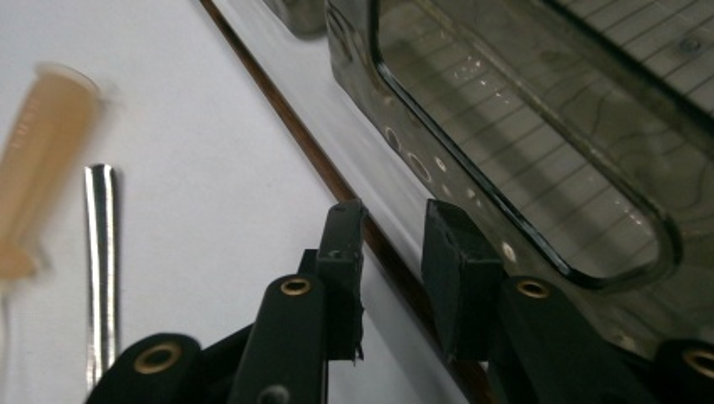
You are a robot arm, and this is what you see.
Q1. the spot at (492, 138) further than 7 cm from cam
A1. yes

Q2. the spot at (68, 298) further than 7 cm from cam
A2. yes

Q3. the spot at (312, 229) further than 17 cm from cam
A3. no

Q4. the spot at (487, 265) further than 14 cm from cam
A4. no

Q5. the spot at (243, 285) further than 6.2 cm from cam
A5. yes

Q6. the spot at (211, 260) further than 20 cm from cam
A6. no

